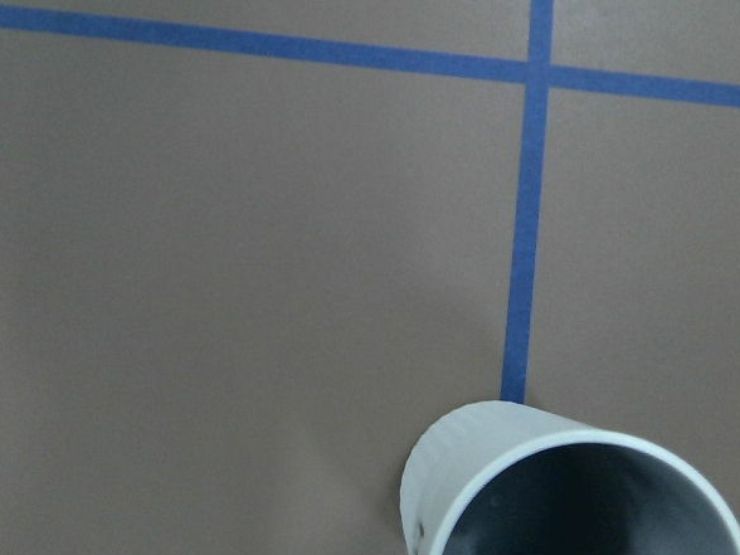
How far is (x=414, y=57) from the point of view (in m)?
0.248

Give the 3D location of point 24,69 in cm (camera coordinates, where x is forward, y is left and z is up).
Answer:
(24.1, 14.4, 8.7)

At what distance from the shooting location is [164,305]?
23.5 cm

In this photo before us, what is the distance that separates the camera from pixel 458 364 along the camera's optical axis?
23.7 centimetres

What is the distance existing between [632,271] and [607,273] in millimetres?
11

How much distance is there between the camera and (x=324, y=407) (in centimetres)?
23.4

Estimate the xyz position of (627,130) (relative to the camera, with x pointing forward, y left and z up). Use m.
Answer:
(0.249, -0.109, 0.063)

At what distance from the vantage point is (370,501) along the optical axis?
0.758 ft

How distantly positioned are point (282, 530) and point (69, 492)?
3.34 inches

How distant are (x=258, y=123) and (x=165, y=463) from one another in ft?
0.468

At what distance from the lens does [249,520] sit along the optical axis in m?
0.229

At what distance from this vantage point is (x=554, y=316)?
240 mm

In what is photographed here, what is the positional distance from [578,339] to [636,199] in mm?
64

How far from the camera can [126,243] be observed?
0.775 feet

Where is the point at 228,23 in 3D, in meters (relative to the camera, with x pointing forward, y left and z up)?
(0.246, 0.060, 0.108)

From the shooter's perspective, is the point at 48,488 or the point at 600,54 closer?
the point at 48,488

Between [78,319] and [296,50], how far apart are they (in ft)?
0.467

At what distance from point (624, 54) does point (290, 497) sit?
232 millimetres

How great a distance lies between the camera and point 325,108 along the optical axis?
244 mm
